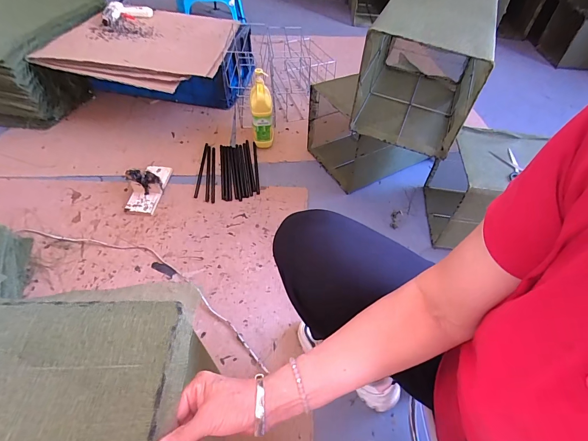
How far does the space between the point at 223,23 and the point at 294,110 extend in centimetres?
42.0

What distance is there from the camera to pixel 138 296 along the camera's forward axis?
412mm

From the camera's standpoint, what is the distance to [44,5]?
120.4cm

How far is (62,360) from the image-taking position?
367 mm

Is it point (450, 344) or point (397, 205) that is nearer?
point (450, 344)

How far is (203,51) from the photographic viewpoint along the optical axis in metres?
1.181

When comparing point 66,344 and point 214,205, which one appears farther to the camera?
point 214,205

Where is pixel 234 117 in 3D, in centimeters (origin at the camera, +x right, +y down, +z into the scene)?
(-23.5, -42.0, 132.2)

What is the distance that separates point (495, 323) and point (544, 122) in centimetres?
162.9

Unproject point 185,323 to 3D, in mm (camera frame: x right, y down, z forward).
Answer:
(-125, 120, 398)

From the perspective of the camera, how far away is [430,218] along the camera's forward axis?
3.334 feet

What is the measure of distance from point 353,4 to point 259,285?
2001mm

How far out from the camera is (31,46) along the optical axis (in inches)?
44.38

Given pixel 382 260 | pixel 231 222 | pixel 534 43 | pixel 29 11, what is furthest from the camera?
pixel 534 43

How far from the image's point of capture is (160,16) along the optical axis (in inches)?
53.08

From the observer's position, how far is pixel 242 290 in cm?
86.6

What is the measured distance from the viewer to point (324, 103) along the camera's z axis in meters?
1.110

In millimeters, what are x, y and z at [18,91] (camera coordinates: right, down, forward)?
(-902, -429, 1141)

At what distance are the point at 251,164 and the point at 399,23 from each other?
0.659 meters

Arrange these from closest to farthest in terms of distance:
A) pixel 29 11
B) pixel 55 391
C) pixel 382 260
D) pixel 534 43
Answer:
pixel 55 391
pixel 382 260
pixel 29 11
pixel 534 43

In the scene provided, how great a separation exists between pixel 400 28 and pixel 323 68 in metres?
0.843

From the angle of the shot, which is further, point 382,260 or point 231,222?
point 231,222

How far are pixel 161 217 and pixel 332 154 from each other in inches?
23.87
